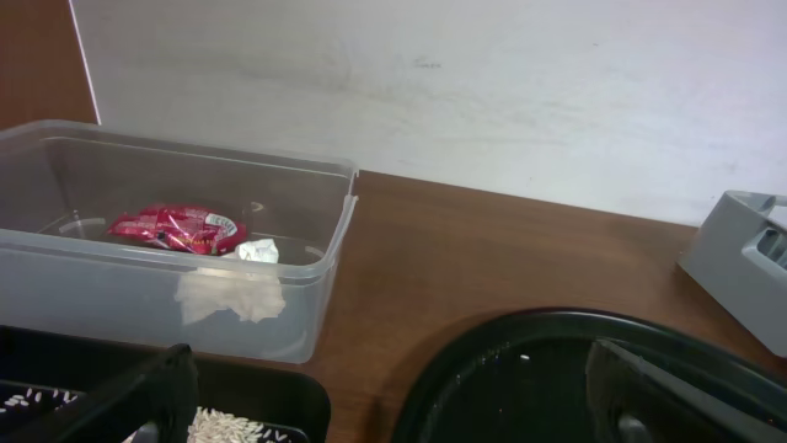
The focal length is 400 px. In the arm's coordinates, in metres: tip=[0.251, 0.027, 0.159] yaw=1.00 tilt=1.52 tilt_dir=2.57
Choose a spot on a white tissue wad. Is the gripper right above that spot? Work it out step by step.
White tissue wad: at (214, 289)
Going straight down, the gripper lands: below the picture
Offset right in the picture ≈ -0.100 m
Offset up in the picture ≈ 0.126 m
Picture right, in the arm's axes = (cos(yaw), sin(yaw)) = (cos(1.00), sin(1.00)) = (0.540, 0.841)
Picture up, in the arm's axes = (-sin(yaw), cos(yaw)) = (-0.841, 0.540)
Move = offset right · picture right + offset up · picture up = -0.100 · (0.540, 0.841) + 0.126 · (-0.841, 0.540) = (-0.160, -0.016) m
Target = tip + move = (0.251, 0.027) + (-0.160, -0.016) = (0.091, 0.011) m
Distance to move = √((-0.160)² + (-0.016)²) = 0.161 m
Lined up (within 0.02 m)? 0.161 ≥ 0.02, so no
